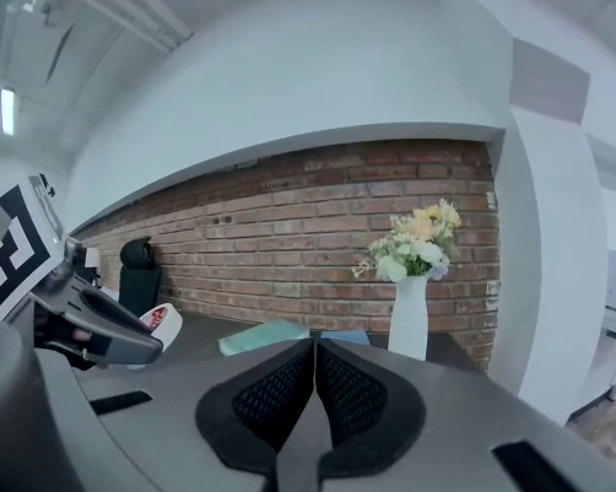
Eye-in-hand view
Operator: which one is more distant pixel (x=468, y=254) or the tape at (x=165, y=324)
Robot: Of pixel (x=468, y=254) and the tape at (x=165, y=324), the one with the larger depth is pixel (x=468, y=254).
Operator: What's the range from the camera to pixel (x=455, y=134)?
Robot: The estimated depth of pixel (x=455, y=134) from the camera is 456 millimeters.
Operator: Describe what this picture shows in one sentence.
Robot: A gripper's black fingers point over a grey surface towards a vase of flowers and a few flat items in front of a brick wall, with another gripper-like device on the left.
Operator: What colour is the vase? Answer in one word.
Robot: White
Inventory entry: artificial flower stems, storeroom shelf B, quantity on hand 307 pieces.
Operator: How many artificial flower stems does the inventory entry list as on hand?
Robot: 307 pieces
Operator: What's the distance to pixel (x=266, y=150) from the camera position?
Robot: Along the camera's viewing axis, pixel (x=266, y=150) is 631 millimeters out.
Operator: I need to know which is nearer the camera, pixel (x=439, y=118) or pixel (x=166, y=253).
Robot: Looking at pixel (x=439, y=118) and pixel (x=166, y=253), what sits nearer the lens is pixel (x=439, y=118).
